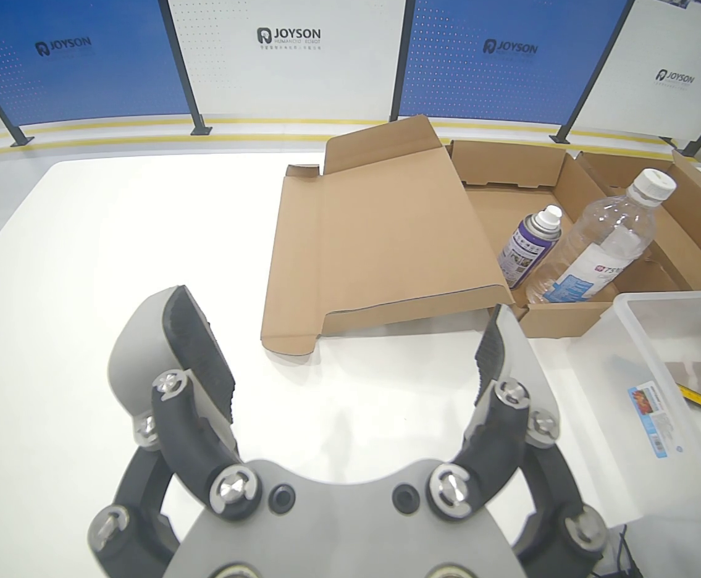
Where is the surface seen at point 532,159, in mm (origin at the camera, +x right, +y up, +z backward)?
(305, 218, -490)

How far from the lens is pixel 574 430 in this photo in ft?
0.955

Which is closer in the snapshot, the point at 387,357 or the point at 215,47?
the point at 387,357

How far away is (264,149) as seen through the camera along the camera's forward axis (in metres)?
2.083

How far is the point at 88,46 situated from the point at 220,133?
0.931 metres

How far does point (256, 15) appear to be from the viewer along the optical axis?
5.436 ft

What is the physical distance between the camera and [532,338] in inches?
13.63

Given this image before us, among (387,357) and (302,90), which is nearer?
(387,357)

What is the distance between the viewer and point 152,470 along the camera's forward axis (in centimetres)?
7.4

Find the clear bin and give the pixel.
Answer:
[651,347]

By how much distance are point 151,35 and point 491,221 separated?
7.817 ft

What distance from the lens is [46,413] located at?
0.264 m

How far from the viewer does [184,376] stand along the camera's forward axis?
8.4 centimetres

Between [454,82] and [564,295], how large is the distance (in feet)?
7.478

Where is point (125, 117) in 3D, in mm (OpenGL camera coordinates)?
(-1674, 1280, -2049)

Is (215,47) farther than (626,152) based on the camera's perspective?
No

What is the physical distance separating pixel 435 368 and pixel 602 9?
2.714 m

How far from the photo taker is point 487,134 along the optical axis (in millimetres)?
2316
